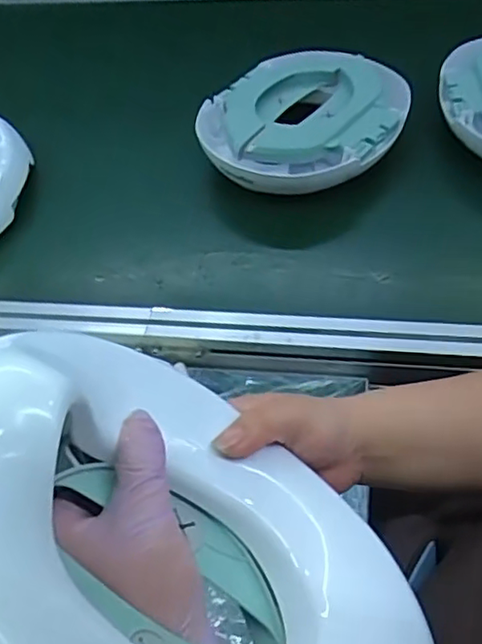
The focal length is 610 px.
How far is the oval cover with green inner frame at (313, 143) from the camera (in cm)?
82.0
